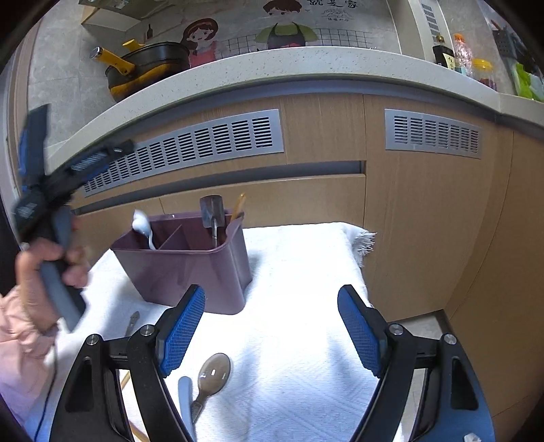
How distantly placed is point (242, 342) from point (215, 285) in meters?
0.07

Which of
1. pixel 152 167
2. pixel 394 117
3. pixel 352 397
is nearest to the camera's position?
pixel 352 397

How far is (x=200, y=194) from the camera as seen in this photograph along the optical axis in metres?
0.42

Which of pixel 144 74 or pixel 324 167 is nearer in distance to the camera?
pixel 324 167

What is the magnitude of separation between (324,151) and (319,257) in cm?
18.6

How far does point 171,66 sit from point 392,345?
2.524 feet

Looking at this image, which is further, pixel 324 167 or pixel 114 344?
pixel 324 167

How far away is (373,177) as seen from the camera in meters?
0.36

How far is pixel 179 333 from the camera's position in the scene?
0.08 m

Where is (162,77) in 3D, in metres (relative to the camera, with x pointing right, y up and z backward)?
(-0.337, 0.477, -0.452)

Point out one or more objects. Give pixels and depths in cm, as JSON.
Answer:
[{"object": "small metal utensil", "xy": [133, 321], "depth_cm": 24.2}, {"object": "brown translucent spoon", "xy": [214, 371], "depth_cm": 17.2}, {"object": "wooden chopstick", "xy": [240, 204], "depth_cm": 24.1}, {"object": "pale handle", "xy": [187, 398], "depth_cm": 15.1}, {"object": "purple divided caddy", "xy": [190, 269], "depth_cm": 21.4}, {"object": "white towel", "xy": [306, 306], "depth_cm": 24.6}]

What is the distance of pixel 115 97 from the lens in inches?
17.76

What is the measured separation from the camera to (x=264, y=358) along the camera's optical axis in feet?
0.63

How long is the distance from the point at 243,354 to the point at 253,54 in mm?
421

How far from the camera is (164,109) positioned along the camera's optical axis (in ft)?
1.04

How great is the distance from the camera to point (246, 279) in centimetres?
28.2

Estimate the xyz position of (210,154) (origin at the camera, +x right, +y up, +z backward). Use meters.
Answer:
(-0.114, 0.145, -0.369)

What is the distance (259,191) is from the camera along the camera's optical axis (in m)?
0.40
